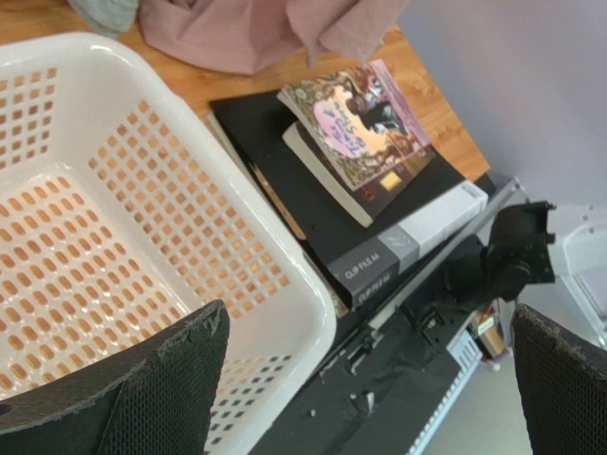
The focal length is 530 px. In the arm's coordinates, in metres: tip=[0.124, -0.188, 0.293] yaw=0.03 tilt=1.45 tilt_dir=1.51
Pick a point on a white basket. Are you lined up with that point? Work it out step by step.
White basket: pixel (56, 216)
Where the gripper would land, going straight down: (88, 449)
Gap right in the picture: about -0.064 m
Gap up in the picture: about 0.151 m
Picture right, in the arm's axes = (cos(yaw), sin(yaw)) = (cos(0.03), sin(0.03)) = (1.000, 0.030)
Picture up, in the arm's axes = (-sin(yaw), cos(yaw)) = (-0.030, 1.000)
Move = gap right * picture right + gap up * picture up = -0.064 * (1.000, 0.030) + 0.151 * (-0.030, 1.000) = (-0.069, 0.149) m
New position = tip + move = (0.124, -0.188) + (-0.069, 0.149) = (0.055, -0.039) m
Distance to move = sqrt((-0.069)^2 + 0.149^2) = 0.164 m
Lined up (within 0.02 m)? 0.164 >= 0.02, so no
